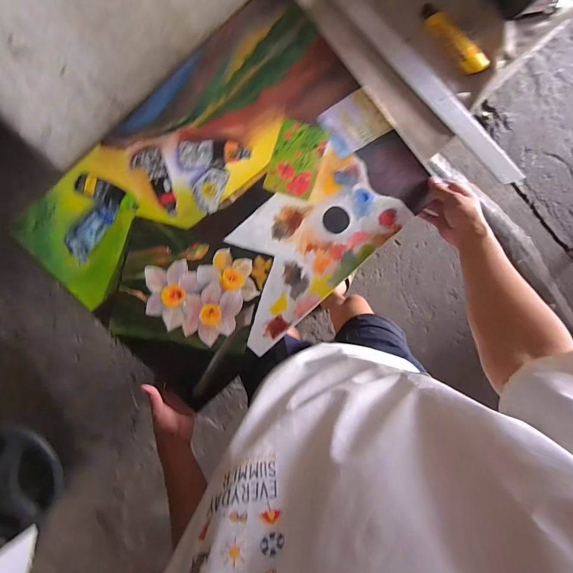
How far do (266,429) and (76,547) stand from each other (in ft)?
5.795

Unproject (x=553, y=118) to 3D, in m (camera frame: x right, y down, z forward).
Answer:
(1.074, -0.700, 1.497)

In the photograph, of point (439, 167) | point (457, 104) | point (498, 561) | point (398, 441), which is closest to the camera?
point (498, 561)

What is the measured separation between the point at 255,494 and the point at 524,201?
1696 mm

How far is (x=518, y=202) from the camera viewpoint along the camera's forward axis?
1565mm

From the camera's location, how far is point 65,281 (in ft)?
1.775

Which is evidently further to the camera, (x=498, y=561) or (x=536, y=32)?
(x=536, y=32)

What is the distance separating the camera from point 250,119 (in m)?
0.558

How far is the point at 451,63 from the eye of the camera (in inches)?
23.87

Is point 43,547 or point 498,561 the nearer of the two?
point 498,561

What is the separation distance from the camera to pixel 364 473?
11.58 inches

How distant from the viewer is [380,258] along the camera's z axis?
1.482 m

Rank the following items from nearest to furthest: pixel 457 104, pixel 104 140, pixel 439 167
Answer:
pixel 104 140 → pixel 457 104 → pixel 439 167

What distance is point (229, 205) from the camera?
58.1 centimetres

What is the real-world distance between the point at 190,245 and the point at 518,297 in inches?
18.48

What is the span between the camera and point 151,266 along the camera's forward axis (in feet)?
1.879

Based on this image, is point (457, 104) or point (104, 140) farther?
point (457, 104)

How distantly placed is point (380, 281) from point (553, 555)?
1339mm

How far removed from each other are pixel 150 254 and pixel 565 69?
180.9 cm

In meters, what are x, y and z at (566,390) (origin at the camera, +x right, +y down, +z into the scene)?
(0.222, 0.081, 0.317)

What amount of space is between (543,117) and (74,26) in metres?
1.725

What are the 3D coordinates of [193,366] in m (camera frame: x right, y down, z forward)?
(-0.175, 0.143, 0.628)

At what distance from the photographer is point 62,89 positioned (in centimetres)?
49.2
